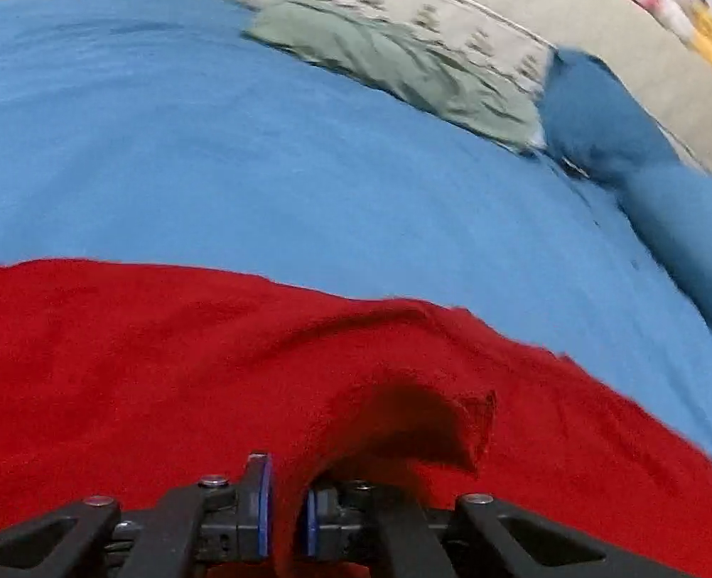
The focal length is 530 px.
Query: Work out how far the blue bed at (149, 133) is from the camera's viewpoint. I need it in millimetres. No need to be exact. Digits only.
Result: 346
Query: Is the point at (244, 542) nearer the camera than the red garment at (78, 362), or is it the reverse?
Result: point at (244, 542)
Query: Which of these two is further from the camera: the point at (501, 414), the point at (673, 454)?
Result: point at (673, 454)
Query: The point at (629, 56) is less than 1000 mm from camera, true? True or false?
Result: False.
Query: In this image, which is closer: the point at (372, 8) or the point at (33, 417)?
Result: point at (33, 417)
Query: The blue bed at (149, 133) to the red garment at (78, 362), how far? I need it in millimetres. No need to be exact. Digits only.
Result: 243
